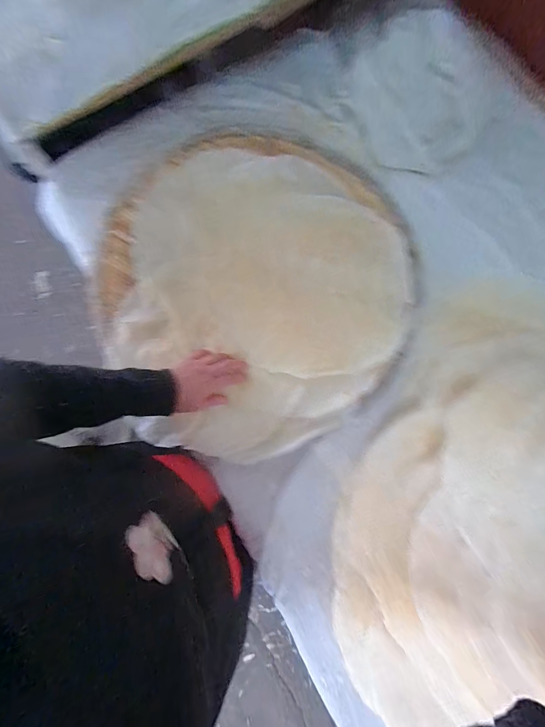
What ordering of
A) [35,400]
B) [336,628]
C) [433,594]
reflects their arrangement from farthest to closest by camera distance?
[336,628] → [433,594] → [35,400]

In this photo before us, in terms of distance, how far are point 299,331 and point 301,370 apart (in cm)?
7.6

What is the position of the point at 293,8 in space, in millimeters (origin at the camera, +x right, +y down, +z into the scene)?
(40, -685, 600)

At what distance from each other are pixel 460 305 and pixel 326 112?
480 mm

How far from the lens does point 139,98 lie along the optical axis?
2.107 feet

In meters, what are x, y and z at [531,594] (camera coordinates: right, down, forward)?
(0.321, 0.286, 0.385)

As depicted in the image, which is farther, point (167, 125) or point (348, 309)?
point (167, 125)

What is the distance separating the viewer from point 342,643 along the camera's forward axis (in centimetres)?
48.6

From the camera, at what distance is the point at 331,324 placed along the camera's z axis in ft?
1.877

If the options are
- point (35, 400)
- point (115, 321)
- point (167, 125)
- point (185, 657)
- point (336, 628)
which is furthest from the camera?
point (167, 125)

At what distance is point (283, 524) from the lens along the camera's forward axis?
529 mm

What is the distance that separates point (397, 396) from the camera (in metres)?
0.546

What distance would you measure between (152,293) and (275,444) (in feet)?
1.167

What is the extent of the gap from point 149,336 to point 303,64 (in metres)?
0.729

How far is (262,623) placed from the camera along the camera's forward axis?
1.117 metres

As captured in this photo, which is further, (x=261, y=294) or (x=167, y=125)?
(x=167, y=125)

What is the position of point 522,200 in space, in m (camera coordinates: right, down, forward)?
(0.520, -0.339, 0.646)

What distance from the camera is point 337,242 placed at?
0.595 meters

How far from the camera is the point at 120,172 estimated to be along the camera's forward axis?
650 mm

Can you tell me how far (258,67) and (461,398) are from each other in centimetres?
76.3

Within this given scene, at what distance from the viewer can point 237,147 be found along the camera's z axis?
0.615 metres

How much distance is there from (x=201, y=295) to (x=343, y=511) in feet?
1.495

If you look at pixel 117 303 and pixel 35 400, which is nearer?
pixel 35 400
